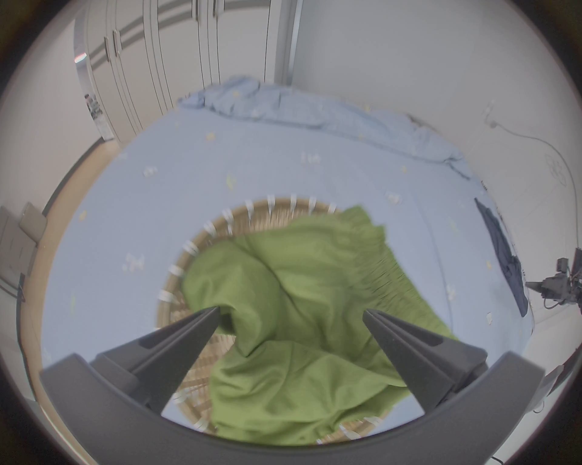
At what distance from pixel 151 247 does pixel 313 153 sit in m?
0.41

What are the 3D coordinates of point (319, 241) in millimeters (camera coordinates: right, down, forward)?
(27, 8, 144)

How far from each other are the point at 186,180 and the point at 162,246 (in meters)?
0.16

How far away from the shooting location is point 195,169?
30.7 centimetres

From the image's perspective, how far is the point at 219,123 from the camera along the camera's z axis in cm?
43.4

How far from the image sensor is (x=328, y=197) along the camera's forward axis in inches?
12.02

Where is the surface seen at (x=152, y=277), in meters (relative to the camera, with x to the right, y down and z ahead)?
(-0.213, 0.068, 0.186)

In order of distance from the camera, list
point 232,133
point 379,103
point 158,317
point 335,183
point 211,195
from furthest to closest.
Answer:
point 379,103
point 232,133
point 335,183
point 211,195
point 158,317

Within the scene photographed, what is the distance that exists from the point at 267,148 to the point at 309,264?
0.34 m

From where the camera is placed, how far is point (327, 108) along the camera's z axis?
49.0cm

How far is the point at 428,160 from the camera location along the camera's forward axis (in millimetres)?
517

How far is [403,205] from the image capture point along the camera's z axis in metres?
0.33

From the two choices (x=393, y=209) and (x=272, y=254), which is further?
(x=393, y=209)

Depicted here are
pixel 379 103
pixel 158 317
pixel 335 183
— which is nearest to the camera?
pixel 158 317

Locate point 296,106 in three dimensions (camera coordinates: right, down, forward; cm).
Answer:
(2.1, -45.7, 47.5)

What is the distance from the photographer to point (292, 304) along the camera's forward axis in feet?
0.53

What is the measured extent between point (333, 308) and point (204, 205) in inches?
10.37

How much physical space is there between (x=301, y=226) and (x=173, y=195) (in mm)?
279

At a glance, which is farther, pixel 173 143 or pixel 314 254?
pixel 173 143

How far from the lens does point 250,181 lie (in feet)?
0.99

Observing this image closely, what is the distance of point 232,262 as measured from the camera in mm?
135

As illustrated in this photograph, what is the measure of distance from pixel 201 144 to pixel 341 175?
0.38 meters

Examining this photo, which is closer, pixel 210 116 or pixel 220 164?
pixel 220 164
